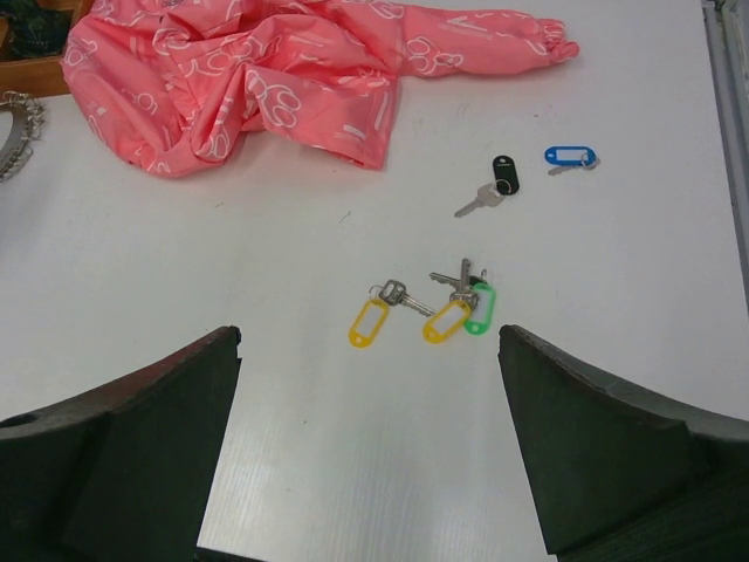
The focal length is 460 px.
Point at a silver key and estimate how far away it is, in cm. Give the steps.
Position in the image: (393, 293)
Edge pixels: (384, 285), (424, 315)
Size in pixels = √((424 − 384)² + (315 − 285)²) = 50 px
Physical size ≈ 4.7 cm
Distance = focal length × physical size ÷ size in pixels = 460 × 4.7 ÷ 50 = 43.2 cm
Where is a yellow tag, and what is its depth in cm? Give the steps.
Position in the image: (372, 315)
Edge pixels: (356, 345), (381, 301)
Size in pixels = √((381 − 356)² + (345 − 301)²) = 51 px
Physical size ≈ 4.7 cm
Distance = focal length × physical size ÷ size in pixels = 460 × 4.7 ÷ 51 = 42.4 cm
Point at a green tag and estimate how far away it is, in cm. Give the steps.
Position in the image: (476, 324)
Edge pixels: (475, 333), (486, 283)
Size in pixels = √((486 − 475)² + (333 − 283)²) = 51 px
Physical size ≈ 4.8 cm
Distance = focal length × physical size ÷ size in pixels = 460 × 4.8 ÷ 51 = 43.3 cm
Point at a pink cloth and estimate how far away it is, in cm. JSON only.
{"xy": [172, 76], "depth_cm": 46.8}
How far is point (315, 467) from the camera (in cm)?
36.9
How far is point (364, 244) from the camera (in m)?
0.445
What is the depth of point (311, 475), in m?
0.367
